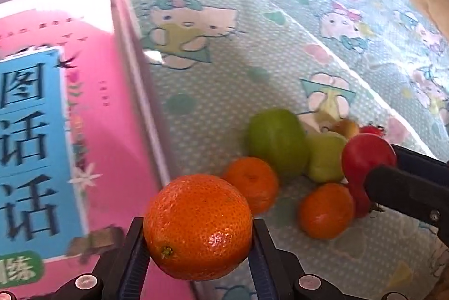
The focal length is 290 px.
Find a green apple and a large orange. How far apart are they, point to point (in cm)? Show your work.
Green apple: at (274, 139), depth ~ 18.6 cm
Large orange: at (251, 175), depth ~ 17.5 cm
Offset across the image ~ 2.9 cm
Depth offset = 18.6 - 17.5 = 1.1 cm
Total distance = sqrt(offset across the image**2 + depth offset**2) = sqrt(2.9**2 + 1.1**2) = 3.1 cm
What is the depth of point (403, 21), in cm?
38.9
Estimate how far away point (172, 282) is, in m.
0.153
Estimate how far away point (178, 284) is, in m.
0.153
